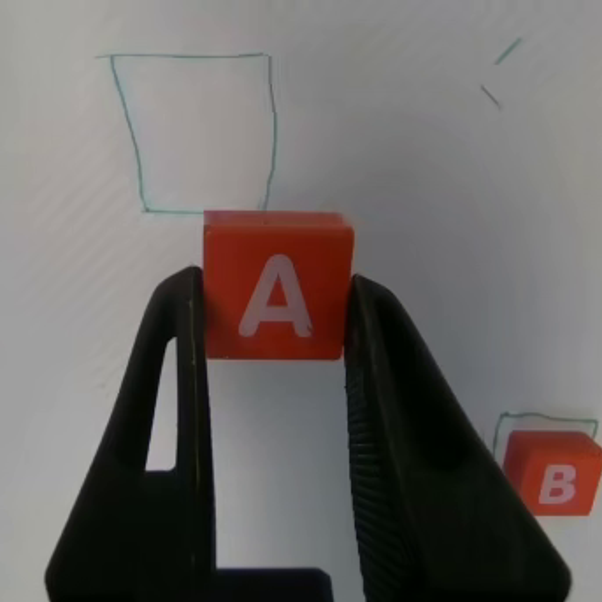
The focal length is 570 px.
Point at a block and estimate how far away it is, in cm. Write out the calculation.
Location: (276, 251)
Edge pixels: (204, 285), (348, 285)
Apparent size = 348 - 204 = 144 px
Actual size ≈ 3.0 cm
Distance from the camera = focal length · actual size / apparent size = 570 · 3.0 / 144 = 11.9 cm
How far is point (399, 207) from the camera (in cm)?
18.9
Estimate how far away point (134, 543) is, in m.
0.072
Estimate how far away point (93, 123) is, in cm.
17.9
